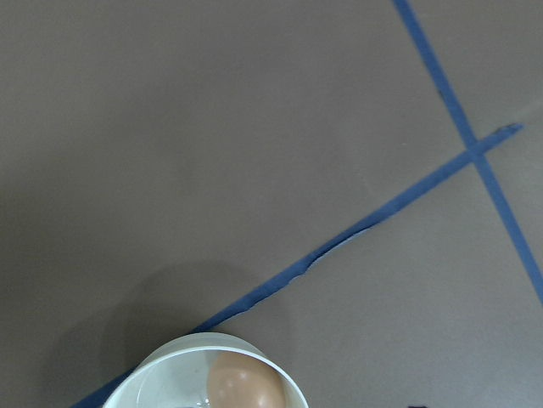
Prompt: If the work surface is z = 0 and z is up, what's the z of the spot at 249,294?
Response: Its height is 0.0 cm.

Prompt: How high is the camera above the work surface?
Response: It's 24.8 cm up.

